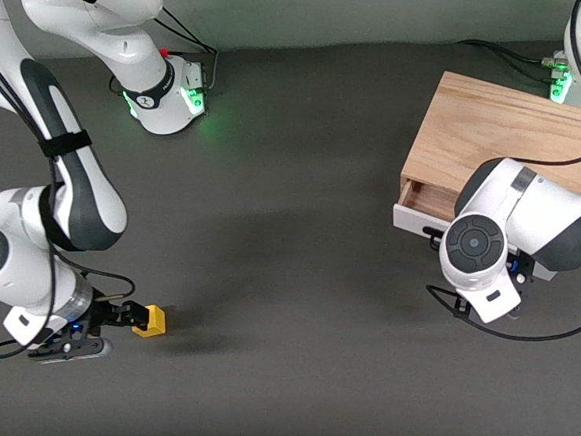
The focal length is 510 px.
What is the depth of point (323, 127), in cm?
124.5
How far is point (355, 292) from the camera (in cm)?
110.6
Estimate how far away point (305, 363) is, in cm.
105.6
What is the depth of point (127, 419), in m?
1.023
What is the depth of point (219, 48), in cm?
135.0
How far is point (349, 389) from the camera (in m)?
1.035
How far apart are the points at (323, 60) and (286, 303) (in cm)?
65.0
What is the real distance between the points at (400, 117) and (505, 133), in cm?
34.1
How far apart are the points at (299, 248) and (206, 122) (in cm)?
42.4
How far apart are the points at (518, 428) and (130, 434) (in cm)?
75.9
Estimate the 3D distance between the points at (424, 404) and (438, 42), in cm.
91.8
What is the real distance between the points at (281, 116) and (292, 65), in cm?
15.7
